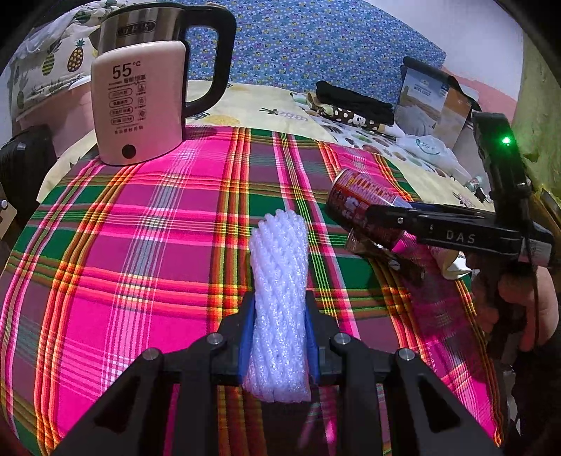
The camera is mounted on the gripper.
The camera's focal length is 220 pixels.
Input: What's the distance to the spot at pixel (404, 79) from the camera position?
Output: 91.5 centimetres
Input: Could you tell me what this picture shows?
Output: A black gripper holds a fluffy white item over a bright pink and green plaid cloth, with a kettle-like container at the back left and a hand holding a black device on the right.
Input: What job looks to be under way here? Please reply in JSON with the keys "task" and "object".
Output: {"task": "gripping or handling an object", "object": "fluffy white item"}
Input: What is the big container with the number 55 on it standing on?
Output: It is standing on the plaid cloth.
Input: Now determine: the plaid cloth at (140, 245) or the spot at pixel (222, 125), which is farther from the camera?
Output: the spot at pixel (222, 125)
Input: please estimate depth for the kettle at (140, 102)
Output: 16.9 centimetres
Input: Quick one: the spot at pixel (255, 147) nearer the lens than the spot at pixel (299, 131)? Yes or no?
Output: yes
